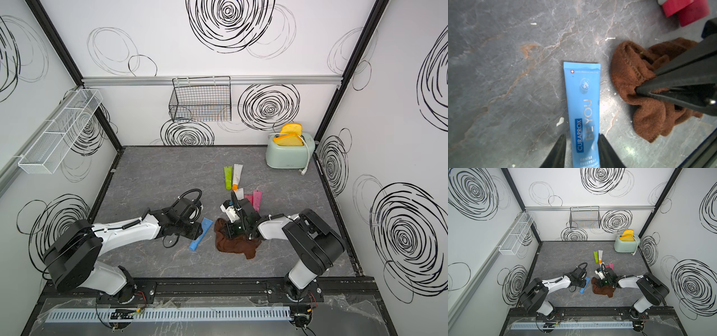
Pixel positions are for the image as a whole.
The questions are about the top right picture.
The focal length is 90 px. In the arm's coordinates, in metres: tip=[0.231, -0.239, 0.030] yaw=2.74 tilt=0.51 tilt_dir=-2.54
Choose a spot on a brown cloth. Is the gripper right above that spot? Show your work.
Brown cloth: at (651, 121)
Going straight down, the gripper lands at: (580, 136)
Error right in the picture ≈ 0.094 m
Error up in the picture ≈ 0.005 m
Picture right, in the arm's axes = (cos(yaw), sin(yaw)) = (cos(2.74), sin(2.74)) = (-0.920, 0.391)
Picture up, in the arm's axes = (-sin(yaw), cos(yaw)) = (-0.391, -0.920)
Move = error right * picture right + error up * picture up = 0.094 * (-0.920, 0.391) + 0.005 * (-0.391, -0.920) = (-0.088, 0.032) m
Goal = tip + move = (0.231, -0.239) + (-0.088, 0.032) = (0.143, -0.207) m
Length of the move = sqrt((-0.088)^2 + 0.032^2) = 0.094 m
Lined up (within 0.02 m)? 0.094 >= 0.02, so no
